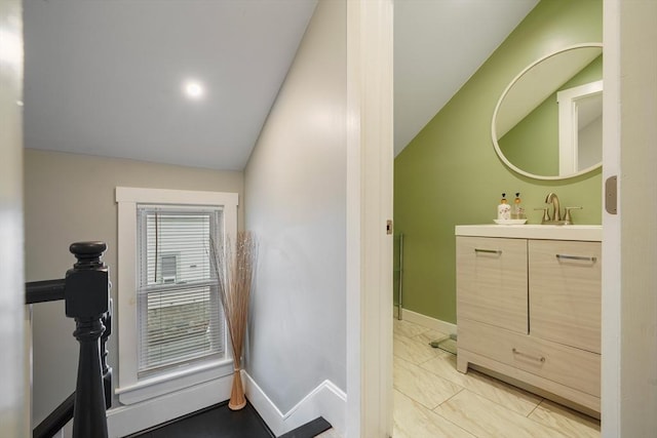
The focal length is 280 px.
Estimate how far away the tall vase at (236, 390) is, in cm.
215.0
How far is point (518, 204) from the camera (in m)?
1.856
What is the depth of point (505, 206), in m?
1.815
